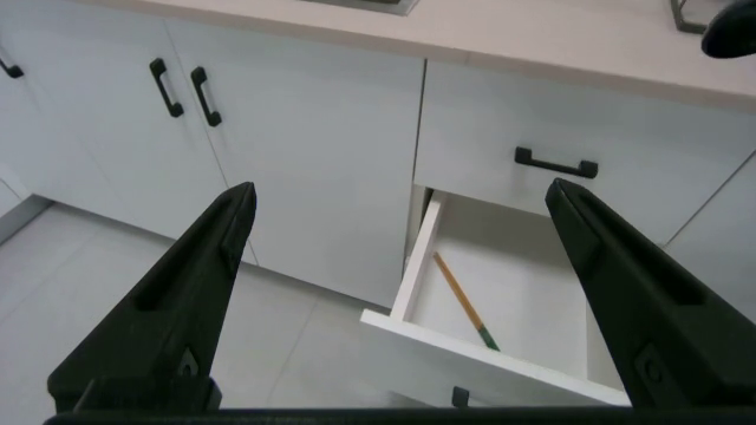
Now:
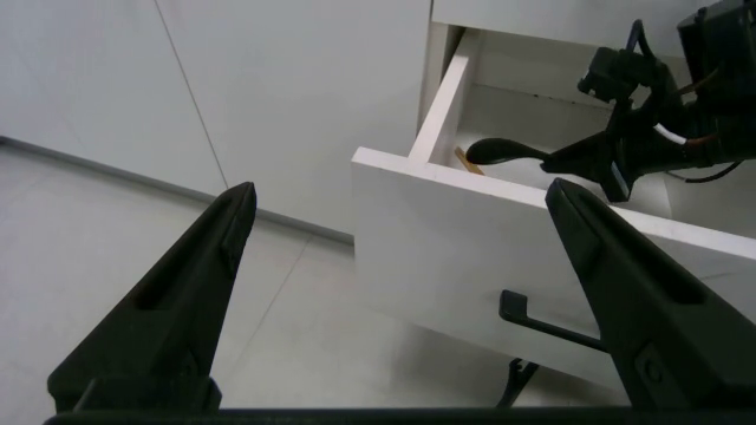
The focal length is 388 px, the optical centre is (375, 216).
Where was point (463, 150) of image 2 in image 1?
[440, 254]
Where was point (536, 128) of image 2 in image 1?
[496, 231]
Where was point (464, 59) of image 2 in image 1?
[437, 205]
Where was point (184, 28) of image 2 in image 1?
[231, 162]
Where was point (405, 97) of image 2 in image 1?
[396, 221]
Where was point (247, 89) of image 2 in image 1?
[277, 202]
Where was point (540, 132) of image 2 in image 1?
[498, 235]
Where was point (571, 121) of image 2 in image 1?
[523, 223]
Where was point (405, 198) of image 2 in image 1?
[393, 342]
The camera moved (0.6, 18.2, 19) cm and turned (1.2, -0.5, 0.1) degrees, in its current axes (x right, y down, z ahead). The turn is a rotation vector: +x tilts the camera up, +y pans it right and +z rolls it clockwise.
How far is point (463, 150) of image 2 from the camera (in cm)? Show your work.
Match in image 1: (440, 254)
Lens distortion: small
With the camera's turn undone = (440, 254) rotated by (-1.2, 0.5, -0.1) degrees = (444, 262)
Disparity in y = 262 − 150 = 112 px
Pixels from centre = 262 − 216 = 46 px
Depth = (focal length × move down − pixels from centre × move ahead) ÷ disparity = (388 × 18.2 − 46 × 19) ÷ 112 = (7061.6 − 874) ÷ 112 = 6187.6 ÷ 112 = 55.2 cm
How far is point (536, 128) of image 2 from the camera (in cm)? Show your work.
Match in image 1: (496, 231)
Lens distortion: small
With the camera's turn undone = (496, 231) rotated by (-1.2, 0.5, -0.1) degrees = (500, 239)
Disparity in y = 239 − 128 = 111 px
Pixels from centre = 239 − 216 = 23 px
Depth = (focal length × move down − pixels from centre × move ahead) ÷ disparity = (388 × 18.2 − 23 × 19) ÷ 111 = (7061.6 − 437) ÷ 111 = 6624.6 ÷ 111 = 59.7 cm
